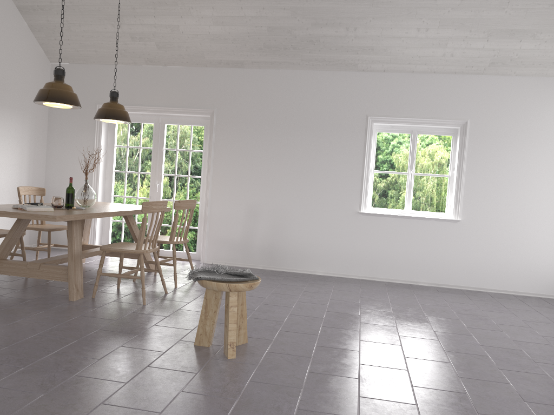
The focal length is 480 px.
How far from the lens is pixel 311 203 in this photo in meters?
6.25

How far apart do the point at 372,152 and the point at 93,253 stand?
362 centimetres

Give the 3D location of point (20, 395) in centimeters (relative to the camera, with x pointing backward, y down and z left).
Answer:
(-232, 91, 124)

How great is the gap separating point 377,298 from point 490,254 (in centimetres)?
180

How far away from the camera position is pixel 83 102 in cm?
676

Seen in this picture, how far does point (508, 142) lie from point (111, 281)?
485 centimetres

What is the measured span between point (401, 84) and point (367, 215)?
170 cm

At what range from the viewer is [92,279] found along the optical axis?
4998 millimetres

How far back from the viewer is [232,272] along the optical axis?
128 inches

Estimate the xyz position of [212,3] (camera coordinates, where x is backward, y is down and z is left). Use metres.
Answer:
(-5.60, -2.38, 0.75)

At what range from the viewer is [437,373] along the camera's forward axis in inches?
118

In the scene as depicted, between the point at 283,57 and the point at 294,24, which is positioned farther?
the point at 283,57

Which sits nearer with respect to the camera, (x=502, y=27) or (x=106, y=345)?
(x=106, y=345)

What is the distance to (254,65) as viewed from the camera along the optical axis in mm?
6270

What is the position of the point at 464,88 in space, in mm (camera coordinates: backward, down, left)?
(-5879, -1455, -2297)

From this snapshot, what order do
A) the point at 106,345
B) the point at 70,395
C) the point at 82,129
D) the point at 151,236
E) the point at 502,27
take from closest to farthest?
the point at 70,395
the point at 106,345
the point at 151,236
the point at 502,27
the point at 82,129

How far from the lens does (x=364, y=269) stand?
6.15 m

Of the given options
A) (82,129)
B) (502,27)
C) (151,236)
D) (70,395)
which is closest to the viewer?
(70,395)

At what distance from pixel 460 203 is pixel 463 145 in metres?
0.72

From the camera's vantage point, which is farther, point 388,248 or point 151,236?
point 388,248

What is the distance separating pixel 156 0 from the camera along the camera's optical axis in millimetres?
5681

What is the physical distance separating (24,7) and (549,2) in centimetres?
614

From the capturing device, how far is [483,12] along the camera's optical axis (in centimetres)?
515
